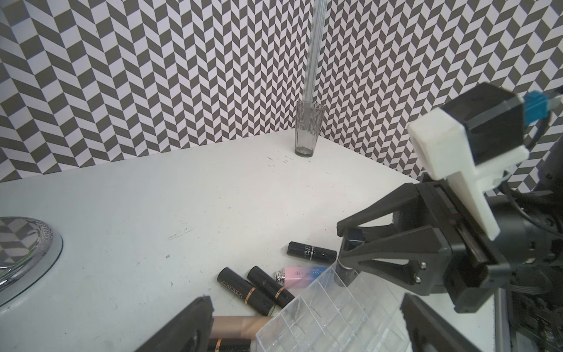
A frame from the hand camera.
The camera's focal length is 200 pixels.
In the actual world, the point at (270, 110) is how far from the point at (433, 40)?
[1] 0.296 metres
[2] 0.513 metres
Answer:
[2] 0.513 metres
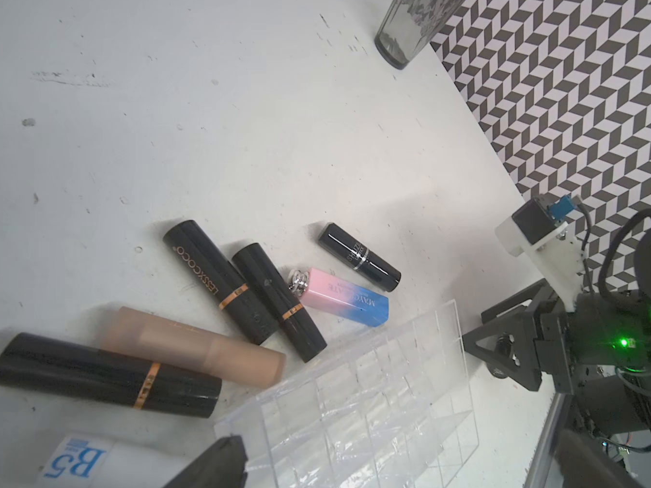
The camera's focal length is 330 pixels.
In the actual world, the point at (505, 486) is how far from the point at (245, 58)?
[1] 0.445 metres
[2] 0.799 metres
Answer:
[1] 0.445 metres
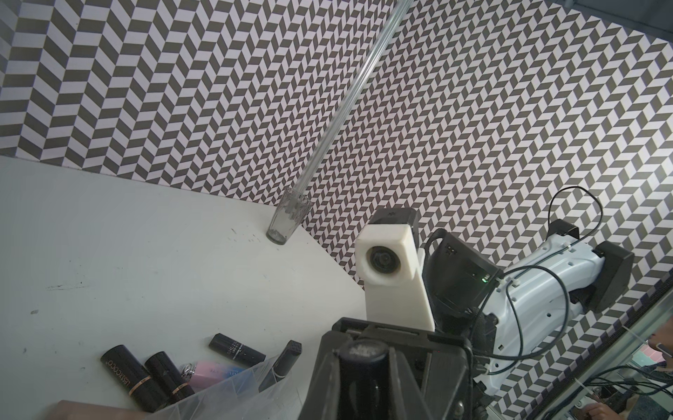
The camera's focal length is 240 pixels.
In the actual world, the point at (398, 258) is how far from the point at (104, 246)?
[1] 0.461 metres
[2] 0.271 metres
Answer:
[1] 0.461 metres
